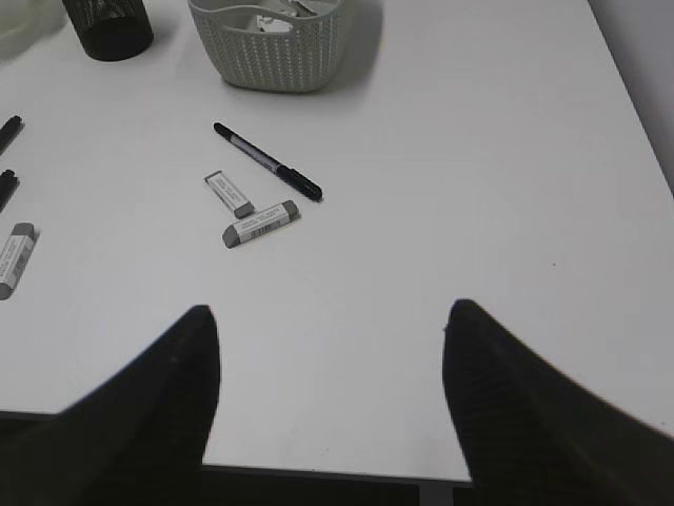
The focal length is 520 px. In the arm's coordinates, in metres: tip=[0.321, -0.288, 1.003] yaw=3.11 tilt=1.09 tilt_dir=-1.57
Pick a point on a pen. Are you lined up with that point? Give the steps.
Pen: at (269, 160)
Where the gripper would land if lowered vertically: below the picture
Offset right in the picture ≈ -0.063 m
Offset up in the picture ≈ 0.283 m
Picture right, in the arm's axes = (cos(yaw), sin(yaw)) = (cos(3.11), sin(3.11)) = (-1.000, 0.032)
Picture up, in the arm's axes = (-sin(yaw), cos(yaw)) = (-0.032, -1.000)
Move = offset right × picture right + offset up × picture up = -0.063 × (-1.000, 0.032) + 0.283 × (-0.032, -1.000) = (0.054, -0.285) m
Goal = tip + move = (0.321, -0.288) + (0.054, -0.285) = (0.375, -0.573) m
Length of the move = √(0.054² + (-0.285)²) = 0.290 m
Lined up (within 0.02 m)? 0.290 ≥ 0.02, so no
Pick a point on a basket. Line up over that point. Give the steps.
Basket: at (282, 54)
Where the gripper would land if lowered vertically: below the picture
Offset right in the picture ≈ -0.049 m
Offset up in the picture ≈ 0.377 m
Picture right, in the arm's axes = (cos(yaw), sin(yaw)) = (cos(3.11), sin(3.11)) = (-1.000, 0.032)
Picture up, in the arm's axes = (-sin(yaw), cos(yaw)) = (-0.032, -1.000)
Move = offset right × picture right + offset up × picture up = -0.049 × (-1.000, 0.032) + 0.377 × (-0.032, -1.000) = (0.037, -0.379) m
Goal = tip + move = (0.321, -0.288) + (0.037, -0.379) = (0.358, -0.667) m
Length of the move = √(0.037² + (-0.379)²) = 0.381 m
Lined up before the move (within 0.02 m)? 0.381 ≥ 0.02, so no
